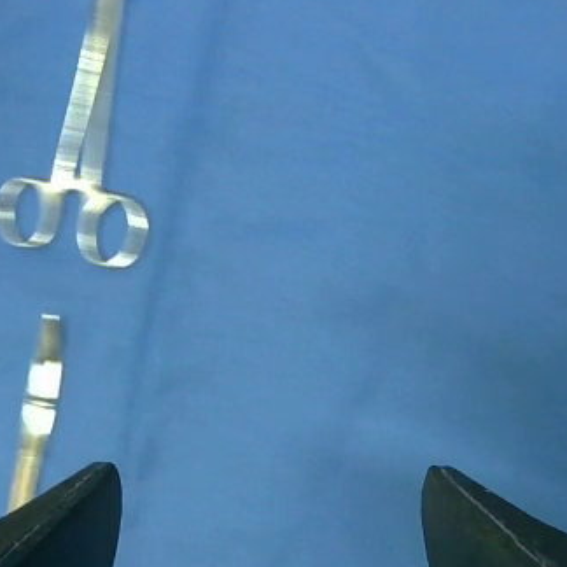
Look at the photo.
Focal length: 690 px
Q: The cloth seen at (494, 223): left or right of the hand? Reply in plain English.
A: Looks like right.
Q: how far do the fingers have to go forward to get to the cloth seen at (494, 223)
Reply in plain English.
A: Estimated 116 millimeters.
